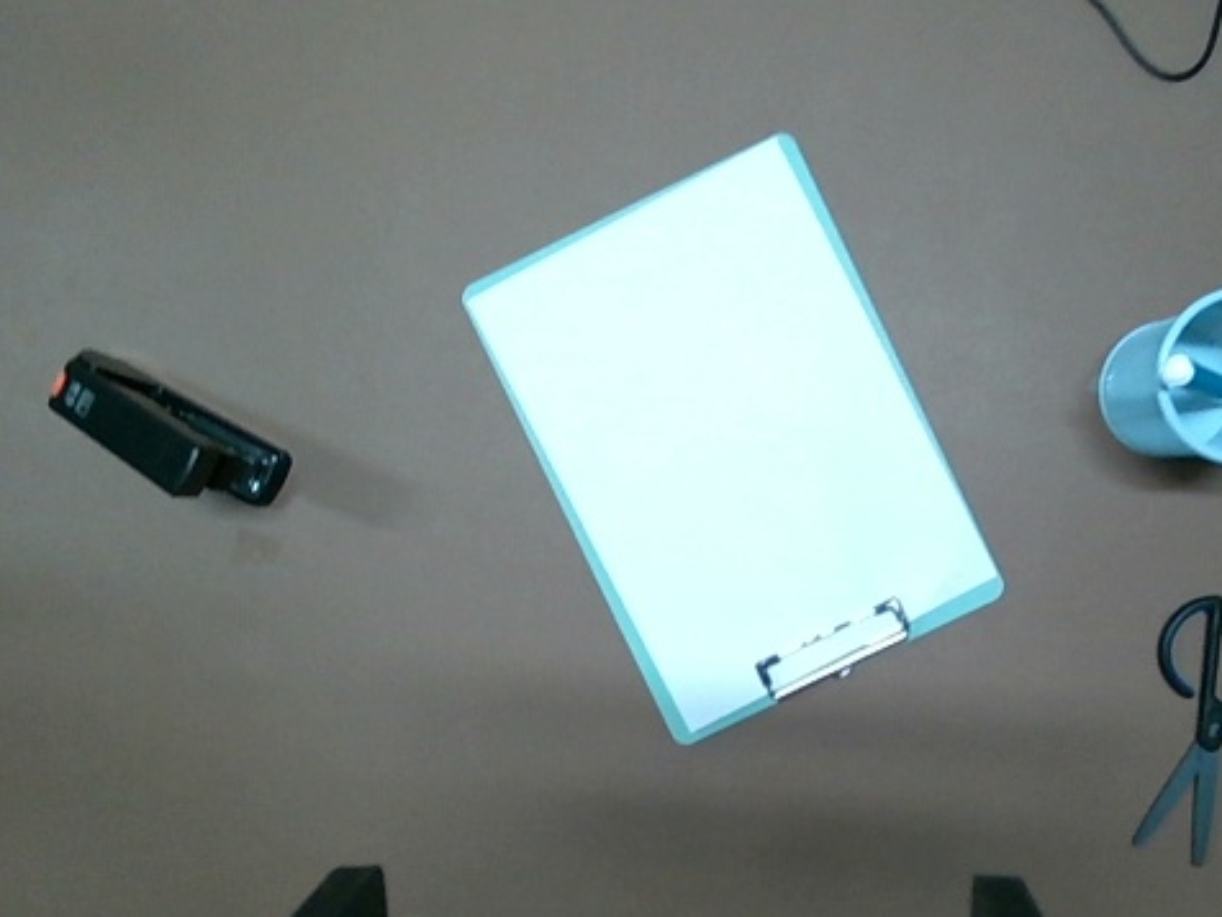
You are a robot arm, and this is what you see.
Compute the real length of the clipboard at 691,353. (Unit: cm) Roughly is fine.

close to 31cm

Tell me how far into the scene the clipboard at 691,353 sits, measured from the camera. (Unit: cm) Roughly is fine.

It's roughly 60cm from the lens.

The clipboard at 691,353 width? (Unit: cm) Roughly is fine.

I'd put it at 22cm.

